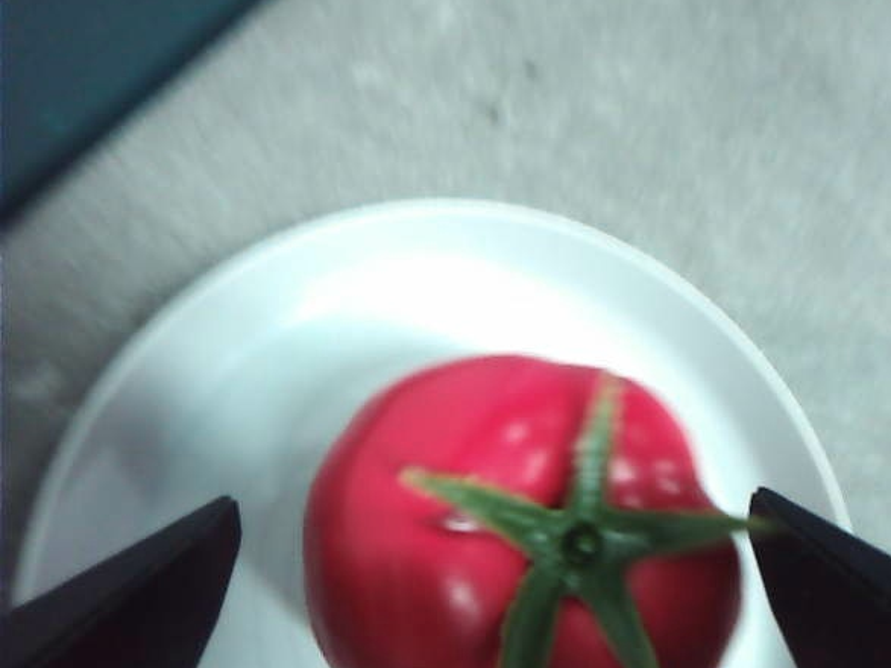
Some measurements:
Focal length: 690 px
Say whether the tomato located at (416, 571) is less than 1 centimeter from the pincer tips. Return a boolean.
false
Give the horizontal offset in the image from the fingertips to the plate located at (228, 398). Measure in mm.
left: 67 millimeters
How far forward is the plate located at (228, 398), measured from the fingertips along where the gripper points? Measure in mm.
~49 millimeters
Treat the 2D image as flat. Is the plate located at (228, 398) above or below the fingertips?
above
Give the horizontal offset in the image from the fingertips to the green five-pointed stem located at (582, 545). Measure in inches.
right: 0.5 inches
